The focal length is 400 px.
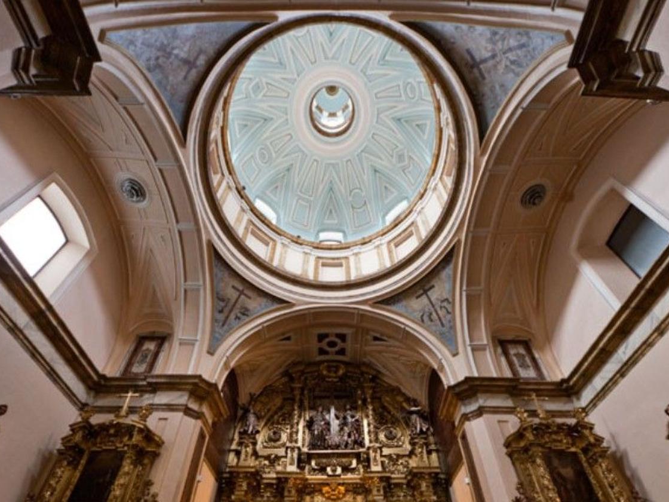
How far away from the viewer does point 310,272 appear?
13001 millimetres

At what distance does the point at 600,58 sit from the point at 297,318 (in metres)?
9.30

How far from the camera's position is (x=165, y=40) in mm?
7478

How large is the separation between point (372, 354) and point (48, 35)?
456 inches

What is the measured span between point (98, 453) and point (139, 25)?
7.42 m

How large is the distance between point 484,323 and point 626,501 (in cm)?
454

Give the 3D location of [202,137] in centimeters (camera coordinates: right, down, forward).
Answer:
(-317, -272, 955)

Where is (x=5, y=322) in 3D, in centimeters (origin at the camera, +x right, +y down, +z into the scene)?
(-538, 117, 650)

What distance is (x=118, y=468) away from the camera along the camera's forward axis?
7347 mm

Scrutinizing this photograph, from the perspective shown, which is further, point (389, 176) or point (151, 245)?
point (389, 176)

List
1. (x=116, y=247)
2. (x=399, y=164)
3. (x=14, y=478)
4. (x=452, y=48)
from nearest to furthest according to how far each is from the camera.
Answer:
(x=14, y=478) < (x=452, y=48) < (x=116, y=247) < (x=399, y=164)

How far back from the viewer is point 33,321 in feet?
23.3

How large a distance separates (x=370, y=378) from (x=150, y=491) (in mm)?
7757

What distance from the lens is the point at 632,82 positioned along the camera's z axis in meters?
4.10

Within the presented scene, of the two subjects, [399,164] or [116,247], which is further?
[399,164]

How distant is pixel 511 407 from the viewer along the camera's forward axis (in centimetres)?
868

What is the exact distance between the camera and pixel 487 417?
8.51 meters

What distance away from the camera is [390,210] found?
52.7ft

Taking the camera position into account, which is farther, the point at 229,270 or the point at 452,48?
the point at 229,270

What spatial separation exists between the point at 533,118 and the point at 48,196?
10220 mm

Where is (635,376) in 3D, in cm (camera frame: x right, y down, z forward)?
(537, 224, 708)

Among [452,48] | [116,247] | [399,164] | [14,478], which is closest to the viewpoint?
[14,478]

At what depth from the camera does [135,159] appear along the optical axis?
8.84 m
